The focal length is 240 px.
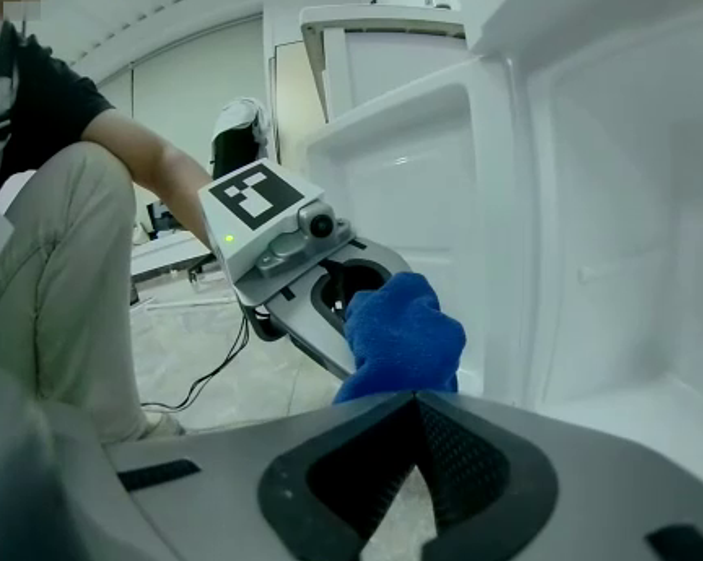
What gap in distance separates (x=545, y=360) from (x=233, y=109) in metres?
2.025

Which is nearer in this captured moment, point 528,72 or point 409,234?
point 528,72

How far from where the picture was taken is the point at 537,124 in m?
0.120

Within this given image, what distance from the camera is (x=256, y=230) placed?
161mm

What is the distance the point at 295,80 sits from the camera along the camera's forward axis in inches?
72.93

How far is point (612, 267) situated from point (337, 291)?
232mm

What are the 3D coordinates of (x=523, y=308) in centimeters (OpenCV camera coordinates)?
(14.0, 2.4, 16.9)

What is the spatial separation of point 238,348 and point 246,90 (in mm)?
2499

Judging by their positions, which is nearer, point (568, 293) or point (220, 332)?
point (568, 293)

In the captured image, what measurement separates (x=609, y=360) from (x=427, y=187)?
26.7cm

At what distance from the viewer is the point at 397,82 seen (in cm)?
51.4

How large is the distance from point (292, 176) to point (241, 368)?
499 millimetres

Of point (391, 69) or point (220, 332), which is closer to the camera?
point (391, 69)

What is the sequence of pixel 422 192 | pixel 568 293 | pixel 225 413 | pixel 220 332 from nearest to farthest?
pixel 568 293, pixel 422 192, pixel 225 413, pixel 220 332

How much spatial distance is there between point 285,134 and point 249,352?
80.83 inches

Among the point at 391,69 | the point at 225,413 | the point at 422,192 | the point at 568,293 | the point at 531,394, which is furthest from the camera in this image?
the point at 391,69

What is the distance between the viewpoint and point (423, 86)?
0.175m

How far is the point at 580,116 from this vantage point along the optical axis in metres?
0.104

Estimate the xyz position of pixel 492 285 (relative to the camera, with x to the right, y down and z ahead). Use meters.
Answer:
(0.119, 0.005, 0.186)

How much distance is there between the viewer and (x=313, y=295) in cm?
17.1

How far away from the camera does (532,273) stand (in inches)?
6.13

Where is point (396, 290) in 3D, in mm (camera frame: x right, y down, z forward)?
(25, 6, 135)

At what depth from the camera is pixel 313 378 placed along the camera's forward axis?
463 millimetres
